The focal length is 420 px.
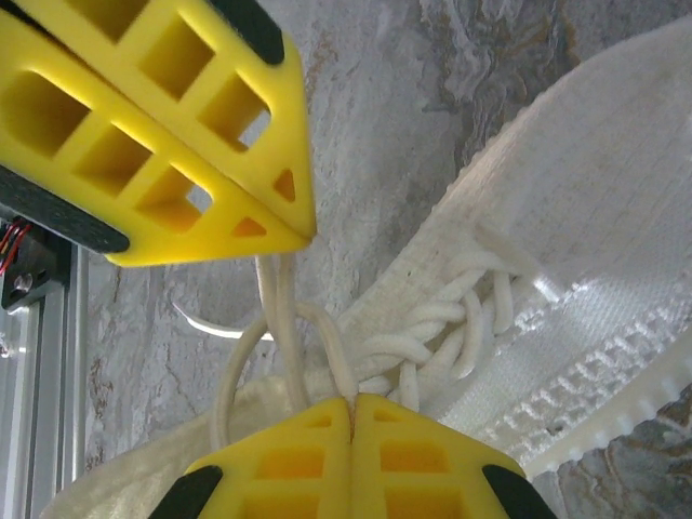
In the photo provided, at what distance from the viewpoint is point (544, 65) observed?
0.178 m

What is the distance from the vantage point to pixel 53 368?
0.938ft

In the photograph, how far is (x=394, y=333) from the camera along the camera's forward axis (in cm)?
11.6

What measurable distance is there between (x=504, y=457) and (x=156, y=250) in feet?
0.229

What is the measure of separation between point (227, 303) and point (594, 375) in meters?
0.172

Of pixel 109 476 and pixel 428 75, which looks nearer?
pixel 109 476

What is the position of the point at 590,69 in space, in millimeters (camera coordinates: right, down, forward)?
(79, -62, 136)

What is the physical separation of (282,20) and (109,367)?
0.246m

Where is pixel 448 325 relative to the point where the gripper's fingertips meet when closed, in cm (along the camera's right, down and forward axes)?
(2.7, -1.7, 2.4)

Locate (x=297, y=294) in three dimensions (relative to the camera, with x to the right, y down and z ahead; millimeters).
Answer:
(-24, 17, 205)

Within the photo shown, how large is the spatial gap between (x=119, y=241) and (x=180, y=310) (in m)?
0.178

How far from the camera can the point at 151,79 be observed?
68 millimetres

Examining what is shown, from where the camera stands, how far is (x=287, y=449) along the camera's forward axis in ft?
0.233

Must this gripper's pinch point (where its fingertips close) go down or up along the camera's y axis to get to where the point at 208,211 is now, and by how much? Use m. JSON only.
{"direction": "up", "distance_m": 0.044}

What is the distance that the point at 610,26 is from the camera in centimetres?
17.0

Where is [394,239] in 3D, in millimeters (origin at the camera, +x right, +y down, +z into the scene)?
(21, -9, 189)

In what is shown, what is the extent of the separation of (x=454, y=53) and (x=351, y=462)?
196 millimetres

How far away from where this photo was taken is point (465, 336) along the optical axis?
0.378 feet

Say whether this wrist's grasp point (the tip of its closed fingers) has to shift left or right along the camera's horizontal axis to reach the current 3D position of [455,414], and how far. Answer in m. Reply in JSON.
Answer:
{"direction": "right", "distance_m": 0.030}

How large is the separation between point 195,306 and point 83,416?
0.344ft

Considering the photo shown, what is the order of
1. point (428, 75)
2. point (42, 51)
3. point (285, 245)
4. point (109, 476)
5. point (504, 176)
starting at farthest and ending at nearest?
point (428, 75) > point (504, 176) > point (109, 476) > point (285, 245) > point (42, 51)

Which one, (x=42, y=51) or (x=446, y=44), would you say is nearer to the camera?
(x=42, y=51)

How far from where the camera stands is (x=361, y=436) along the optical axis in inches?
2.85

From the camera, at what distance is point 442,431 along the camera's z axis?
74 mm

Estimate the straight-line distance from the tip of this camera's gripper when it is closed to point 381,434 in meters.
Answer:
0.021

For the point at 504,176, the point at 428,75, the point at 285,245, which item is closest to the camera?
the point at 285,245

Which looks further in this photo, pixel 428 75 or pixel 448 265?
pixel 428 75
